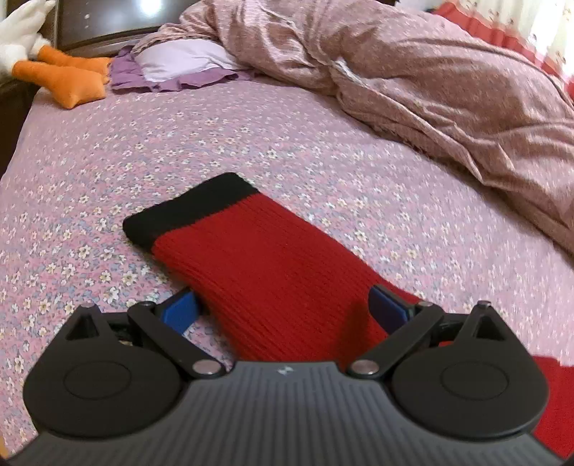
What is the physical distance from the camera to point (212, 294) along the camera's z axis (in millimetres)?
134

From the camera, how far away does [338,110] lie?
0.45 meters

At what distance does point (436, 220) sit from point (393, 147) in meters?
0.15

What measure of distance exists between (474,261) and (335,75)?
38.4 centimetres

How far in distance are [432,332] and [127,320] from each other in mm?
111

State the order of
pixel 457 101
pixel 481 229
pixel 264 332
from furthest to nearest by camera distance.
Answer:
pixel 457 101 > pixel 481 229 > pixel 264 332

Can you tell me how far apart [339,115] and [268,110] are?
0.13 metres

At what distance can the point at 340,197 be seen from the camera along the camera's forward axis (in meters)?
0.26

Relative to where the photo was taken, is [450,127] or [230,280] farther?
[450,127]

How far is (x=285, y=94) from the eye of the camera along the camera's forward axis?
1.527ft

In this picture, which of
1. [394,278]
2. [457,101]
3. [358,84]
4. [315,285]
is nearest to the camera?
[315,285]

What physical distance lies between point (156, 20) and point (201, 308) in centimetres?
92.3

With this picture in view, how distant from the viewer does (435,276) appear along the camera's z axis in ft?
0.66

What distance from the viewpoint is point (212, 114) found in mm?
355

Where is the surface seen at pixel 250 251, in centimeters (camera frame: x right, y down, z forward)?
(-2.3, 1.7, 16.4)

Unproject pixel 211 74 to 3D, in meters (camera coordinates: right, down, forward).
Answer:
(-0.159, -0.311, 0.480)

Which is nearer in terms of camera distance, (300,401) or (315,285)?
(300,401)

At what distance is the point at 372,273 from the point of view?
0.16m

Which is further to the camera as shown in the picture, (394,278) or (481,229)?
(481,229)

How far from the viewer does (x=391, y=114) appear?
36.8 centimetres

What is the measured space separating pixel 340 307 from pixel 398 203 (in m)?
0.17

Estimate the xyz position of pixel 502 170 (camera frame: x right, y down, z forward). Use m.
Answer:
(0.308, -0.076, 0.283)

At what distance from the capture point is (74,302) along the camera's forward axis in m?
0.13
